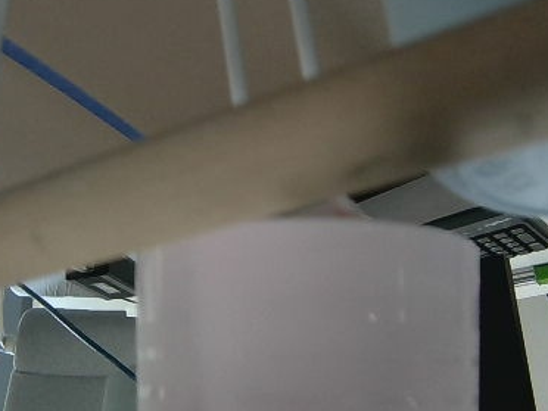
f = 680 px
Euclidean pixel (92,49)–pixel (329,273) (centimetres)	25.6
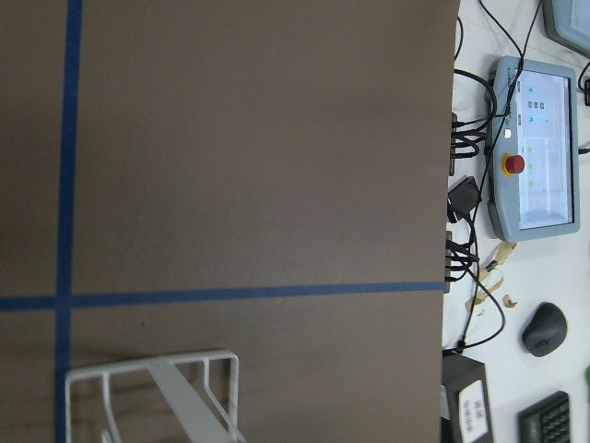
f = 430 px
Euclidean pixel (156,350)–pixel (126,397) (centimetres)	4.0
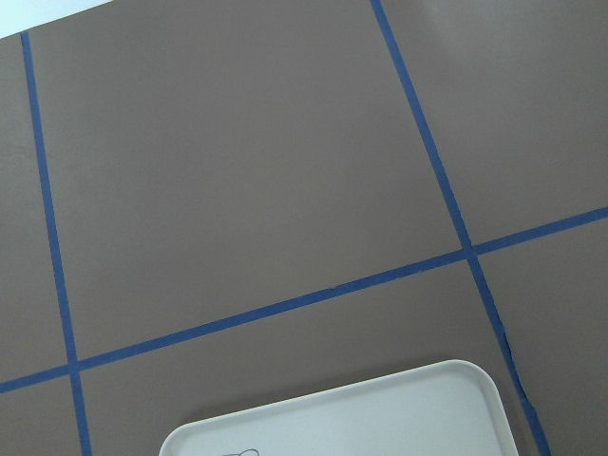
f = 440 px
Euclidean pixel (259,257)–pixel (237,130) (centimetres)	14.0
